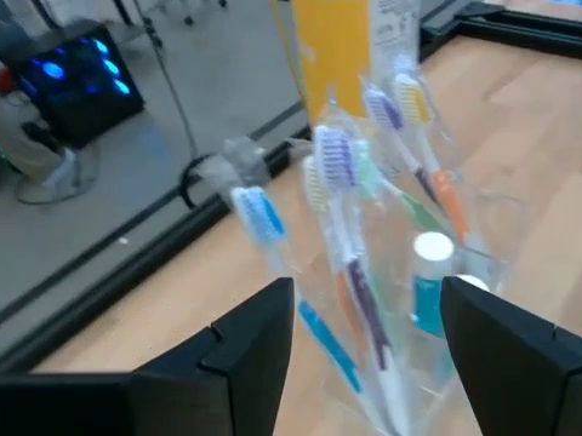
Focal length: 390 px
1. Tell me how to nudge the arm so it's aiming right at the toothbrush heads at <338, 158>. (Unit: centimetres)
0.6 centimetres left and 2.3 centimetres up
2. I need the approach-axis distance from the fingertips to the toothbrush heads at <338, 158>. (Unit: centimetres)
7.4 centimetres
